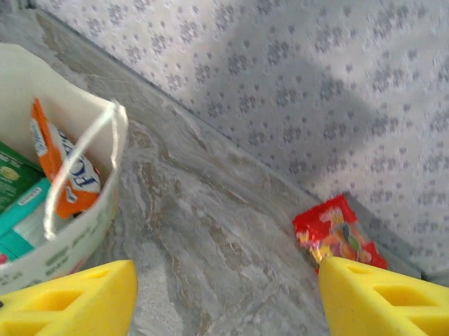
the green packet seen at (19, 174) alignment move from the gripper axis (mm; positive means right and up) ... -232, -65
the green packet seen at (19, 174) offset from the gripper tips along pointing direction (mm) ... 205
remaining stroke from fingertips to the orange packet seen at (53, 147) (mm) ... 193
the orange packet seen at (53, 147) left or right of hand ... left
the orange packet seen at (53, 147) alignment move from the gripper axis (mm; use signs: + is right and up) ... -177, -27
